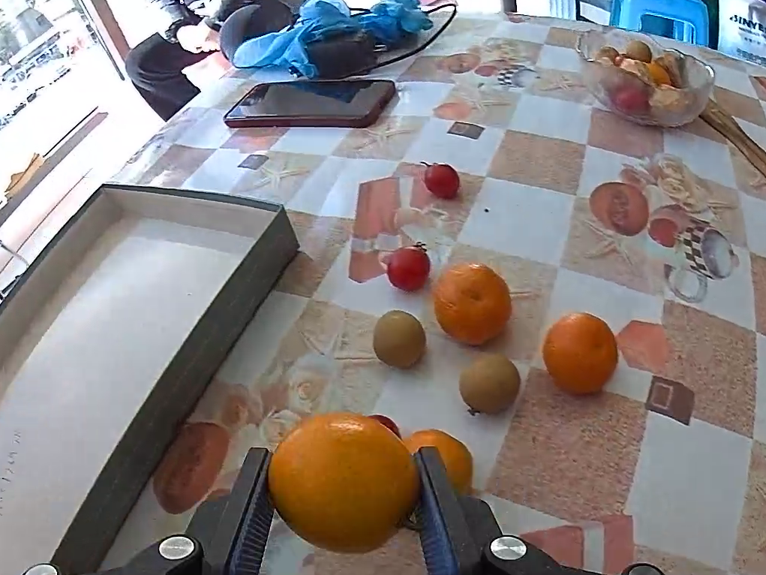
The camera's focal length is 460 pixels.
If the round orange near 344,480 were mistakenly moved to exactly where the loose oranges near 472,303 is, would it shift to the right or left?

right

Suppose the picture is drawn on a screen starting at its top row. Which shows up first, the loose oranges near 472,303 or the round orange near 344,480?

the loose oranges

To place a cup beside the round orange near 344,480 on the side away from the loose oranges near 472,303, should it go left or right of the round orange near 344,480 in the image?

left

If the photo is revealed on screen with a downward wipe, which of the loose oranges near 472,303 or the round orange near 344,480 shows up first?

the loose oranges

